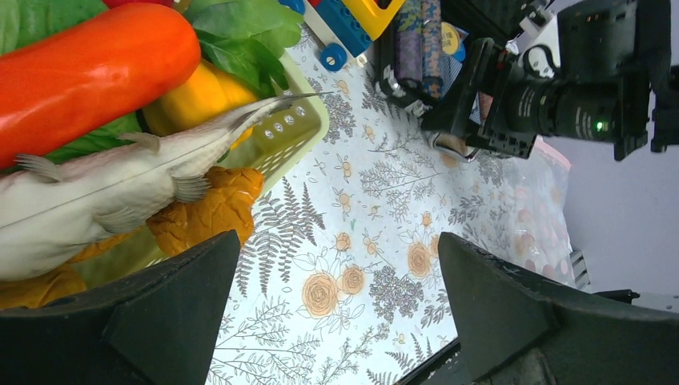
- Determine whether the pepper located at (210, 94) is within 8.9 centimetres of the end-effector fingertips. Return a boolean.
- false
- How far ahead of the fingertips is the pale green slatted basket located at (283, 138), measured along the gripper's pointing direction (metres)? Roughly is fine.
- The pale green slatted basket located at (283, 138) is 0.14 metres ahead.
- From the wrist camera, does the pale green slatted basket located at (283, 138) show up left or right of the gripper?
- Confirmed: left.
